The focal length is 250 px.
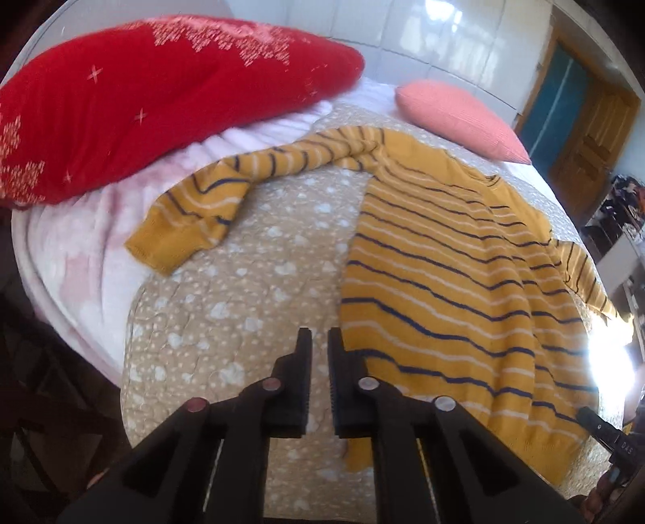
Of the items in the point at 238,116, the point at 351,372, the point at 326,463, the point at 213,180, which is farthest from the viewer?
the point at 238,116

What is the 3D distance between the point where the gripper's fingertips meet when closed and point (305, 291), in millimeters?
73

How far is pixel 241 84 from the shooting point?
0.959ft

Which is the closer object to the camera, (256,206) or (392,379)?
(392,379)

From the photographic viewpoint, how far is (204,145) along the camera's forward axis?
1.098 ft

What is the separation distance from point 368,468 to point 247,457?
135 millimetres

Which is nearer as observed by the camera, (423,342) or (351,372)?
(351,372)

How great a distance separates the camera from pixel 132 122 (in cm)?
21.0

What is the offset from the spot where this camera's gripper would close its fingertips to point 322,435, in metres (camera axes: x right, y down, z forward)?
(0.002, 0.077, 0.009)

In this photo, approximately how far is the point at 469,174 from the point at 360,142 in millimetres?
254

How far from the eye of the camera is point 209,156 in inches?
12.38

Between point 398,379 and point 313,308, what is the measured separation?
84 mm

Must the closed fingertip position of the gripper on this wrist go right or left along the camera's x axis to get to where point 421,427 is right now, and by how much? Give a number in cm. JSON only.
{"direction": "right", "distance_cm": 3.3}

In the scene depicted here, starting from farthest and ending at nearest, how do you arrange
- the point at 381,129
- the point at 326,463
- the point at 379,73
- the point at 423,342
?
the point at 379,73
the point at 381,129
the point at 423,342
the point at 326,463

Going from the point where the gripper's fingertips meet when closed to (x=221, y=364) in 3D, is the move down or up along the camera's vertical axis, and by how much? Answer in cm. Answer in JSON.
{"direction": "down", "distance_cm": 3.1}

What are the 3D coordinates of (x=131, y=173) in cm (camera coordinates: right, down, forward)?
(-28.8, -14.7, 27.6)

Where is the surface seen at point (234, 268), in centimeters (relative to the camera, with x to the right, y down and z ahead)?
(-7.2, -0.1, 20.1)

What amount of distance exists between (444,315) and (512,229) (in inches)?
10.58

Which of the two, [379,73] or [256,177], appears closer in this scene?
[256,177]

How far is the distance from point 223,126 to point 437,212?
1.181 ft

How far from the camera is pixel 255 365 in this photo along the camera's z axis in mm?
157

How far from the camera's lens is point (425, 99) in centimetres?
47.6

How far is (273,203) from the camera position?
10.31 inches

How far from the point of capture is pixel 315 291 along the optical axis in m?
0.202

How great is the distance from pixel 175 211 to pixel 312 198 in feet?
0.508

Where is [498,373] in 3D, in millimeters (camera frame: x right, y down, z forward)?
(164, 95, 168)

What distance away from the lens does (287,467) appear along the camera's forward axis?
0.129 meters
